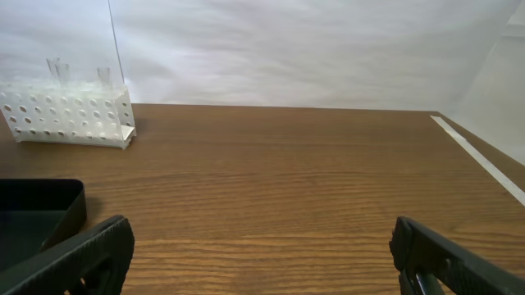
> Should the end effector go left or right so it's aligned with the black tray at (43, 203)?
Left
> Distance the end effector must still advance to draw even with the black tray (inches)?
About 5.5 inches
